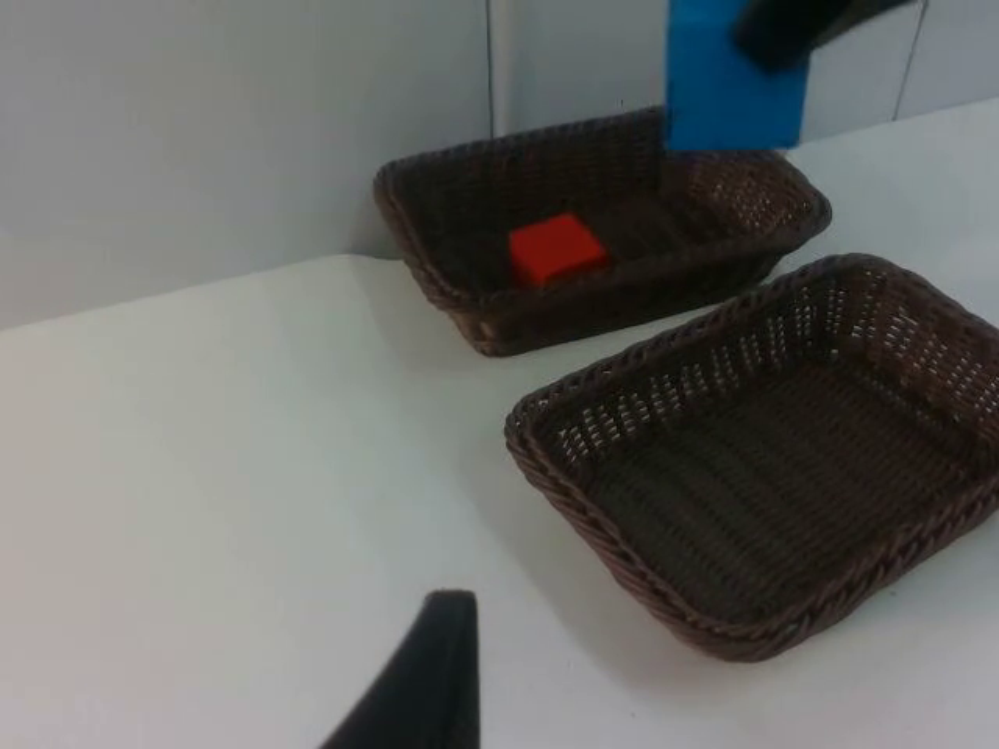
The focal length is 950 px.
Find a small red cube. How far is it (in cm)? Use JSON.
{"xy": [556, 248], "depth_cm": 63.8}
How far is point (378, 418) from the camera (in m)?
0.611
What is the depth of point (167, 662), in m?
0.483
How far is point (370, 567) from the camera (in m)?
0.525
